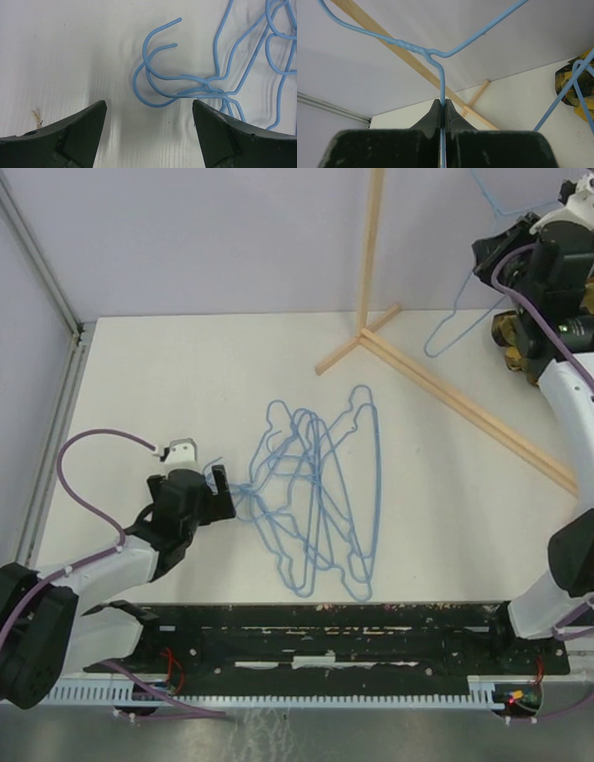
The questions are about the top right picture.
- Estimate the camera's range to point [550, 87]. I need it in cm.
- Estimated at 47.3 centimeters.
- What is the distance between the camera and point [556, 132]? I need it in cm.
- It's 41.0 centimeters away.
- how far away is point [565, 133] from point [556, 132]
I need it in cm.
- They're about 1.8 centimeters apart.
- Please compute the straight-line distance between point [409, 62] and point [589, 46]. I need it in cm.
- It's about 52.4 centimeters.
- Less than 30 centimeters from the camera: is that where point [409, 62] is? Write 1 for yes and 0 for no.
- 0
